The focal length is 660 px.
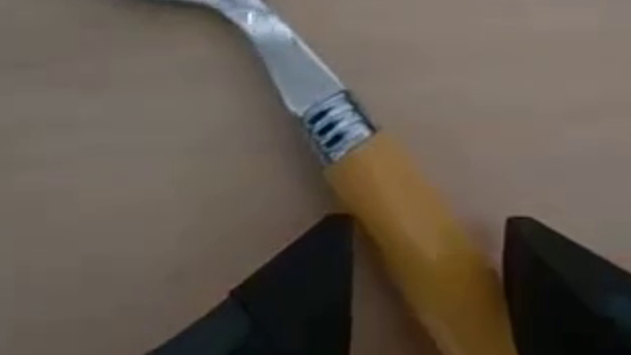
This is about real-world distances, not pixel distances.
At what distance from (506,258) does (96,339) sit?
0.219ft

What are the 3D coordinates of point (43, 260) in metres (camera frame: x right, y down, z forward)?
(-0.044, 0.013, 0.111)

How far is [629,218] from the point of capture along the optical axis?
0.117m

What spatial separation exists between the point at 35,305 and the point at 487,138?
0.081m

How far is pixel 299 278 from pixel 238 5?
53 mm

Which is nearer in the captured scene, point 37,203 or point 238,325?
point 238,325

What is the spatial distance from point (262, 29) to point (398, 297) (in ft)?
0.166

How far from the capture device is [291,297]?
75mm

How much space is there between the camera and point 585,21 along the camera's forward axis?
4.72 inches

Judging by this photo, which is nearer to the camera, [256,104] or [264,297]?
[264,297]

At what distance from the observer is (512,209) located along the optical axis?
0.115 metres

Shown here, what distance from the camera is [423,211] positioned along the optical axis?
0.101 m

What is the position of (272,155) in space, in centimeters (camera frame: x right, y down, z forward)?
(-0.7, -0.4, 11.4)

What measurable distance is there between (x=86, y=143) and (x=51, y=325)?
3.0 cm

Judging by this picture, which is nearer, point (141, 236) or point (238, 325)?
point (238, 325)

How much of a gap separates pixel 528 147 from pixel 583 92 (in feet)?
0.051

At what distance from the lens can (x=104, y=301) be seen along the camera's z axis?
0.111 metres

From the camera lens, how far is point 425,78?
4.62 inches

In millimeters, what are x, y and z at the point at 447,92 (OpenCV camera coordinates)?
(24, -16, 117)

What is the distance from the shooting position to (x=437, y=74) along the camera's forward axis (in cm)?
11.8

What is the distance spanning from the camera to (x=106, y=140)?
0.113 meters
